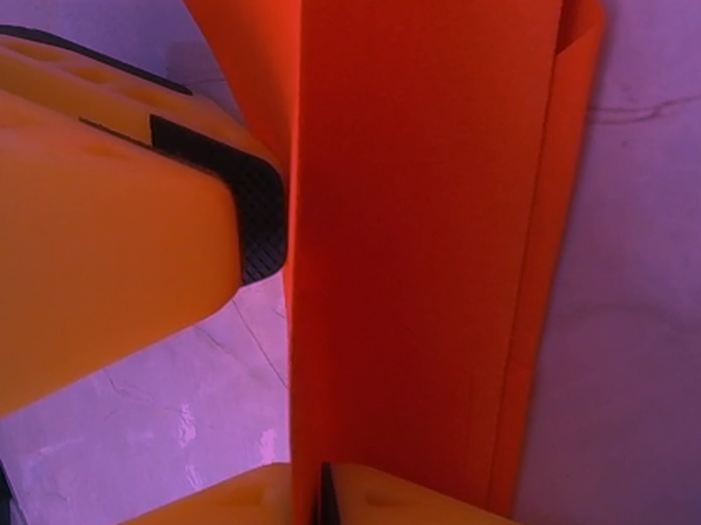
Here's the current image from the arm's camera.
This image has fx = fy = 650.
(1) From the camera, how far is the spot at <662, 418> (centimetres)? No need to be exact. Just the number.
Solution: 6
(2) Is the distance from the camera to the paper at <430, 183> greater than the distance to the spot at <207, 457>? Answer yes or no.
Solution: No.
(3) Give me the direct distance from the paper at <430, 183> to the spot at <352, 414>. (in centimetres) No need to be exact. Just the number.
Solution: 3
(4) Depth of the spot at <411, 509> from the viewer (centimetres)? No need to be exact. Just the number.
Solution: 8
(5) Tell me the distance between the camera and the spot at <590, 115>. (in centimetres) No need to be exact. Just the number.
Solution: 6
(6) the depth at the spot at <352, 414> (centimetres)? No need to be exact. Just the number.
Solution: 9
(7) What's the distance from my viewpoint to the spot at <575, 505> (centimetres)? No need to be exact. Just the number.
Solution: 7
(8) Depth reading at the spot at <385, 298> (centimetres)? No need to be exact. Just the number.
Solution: 8
